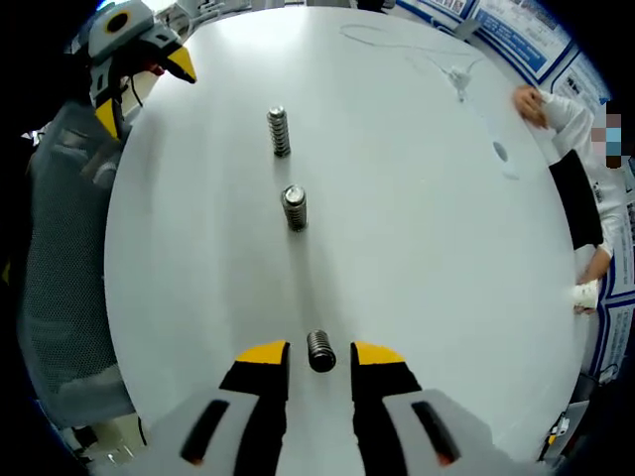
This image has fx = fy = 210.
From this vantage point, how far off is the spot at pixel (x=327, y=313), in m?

0.161

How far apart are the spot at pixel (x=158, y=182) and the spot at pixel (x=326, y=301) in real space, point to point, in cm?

22.1

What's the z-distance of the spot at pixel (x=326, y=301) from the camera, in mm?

163

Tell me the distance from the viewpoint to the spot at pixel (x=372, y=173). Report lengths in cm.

19.0

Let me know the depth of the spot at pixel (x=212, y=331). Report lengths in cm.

15.1

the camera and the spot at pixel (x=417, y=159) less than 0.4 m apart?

Yep

